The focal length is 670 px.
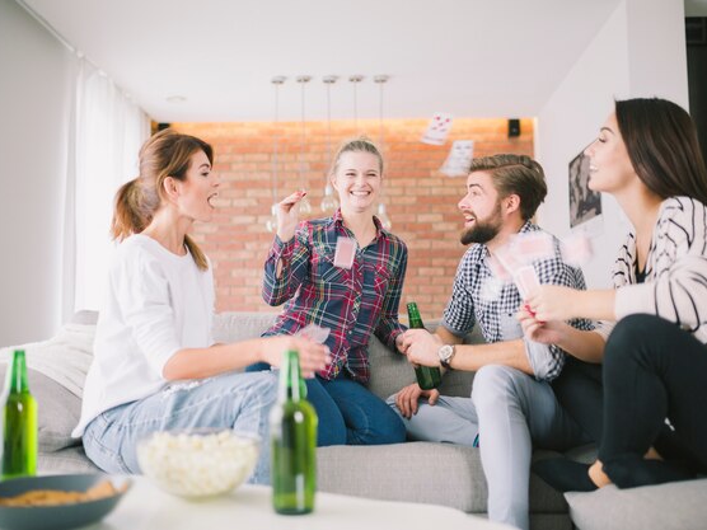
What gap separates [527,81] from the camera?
5236 mm

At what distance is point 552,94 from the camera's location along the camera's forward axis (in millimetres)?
5549

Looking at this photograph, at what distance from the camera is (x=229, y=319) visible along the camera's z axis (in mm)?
2491

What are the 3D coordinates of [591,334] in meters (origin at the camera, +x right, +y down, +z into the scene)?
(0.63, 0.19, 1.78)

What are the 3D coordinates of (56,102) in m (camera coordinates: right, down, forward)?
(-1.99, -1.09, 4.53)

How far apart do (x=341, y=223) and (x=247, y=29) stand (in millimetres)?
2474

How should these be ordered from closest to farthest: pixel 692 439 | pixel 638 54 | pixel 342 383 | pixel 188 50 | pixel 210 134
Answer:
pixel 692 439
pixel 342 383
pixel 638 54
pixel 188 50
pixel 210 134

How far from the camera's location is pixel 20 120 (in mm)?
4082

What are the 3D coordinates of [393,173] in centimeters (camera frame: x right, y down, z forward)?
(39, -88, 648)

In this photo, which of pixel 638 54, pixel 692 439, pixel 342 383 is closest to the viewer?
pixel 692 439

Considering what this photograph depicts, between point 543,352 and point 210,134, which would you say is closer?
point 543,352

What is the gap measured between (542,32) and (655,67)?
80 centimetres

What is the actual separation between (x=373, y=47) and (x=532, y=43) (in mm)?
1059

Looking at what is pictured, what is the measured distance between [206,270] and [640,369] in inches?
44.5

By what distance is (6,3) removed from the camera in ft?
12.9

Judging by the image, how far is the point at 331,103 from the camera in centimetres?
576

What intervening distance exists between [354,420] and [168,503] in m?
1.02

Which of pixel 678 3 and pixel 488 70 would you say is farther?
pixel 488 70

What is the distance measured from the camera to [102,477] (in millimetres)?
1013

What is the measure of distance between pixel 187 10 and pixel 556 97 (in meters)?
3.02

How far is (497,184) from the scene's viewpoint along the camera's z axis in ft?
7.11

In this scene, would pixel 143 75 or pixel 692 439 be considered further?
pixel 143 75

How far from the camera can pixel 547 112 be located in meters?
5.80
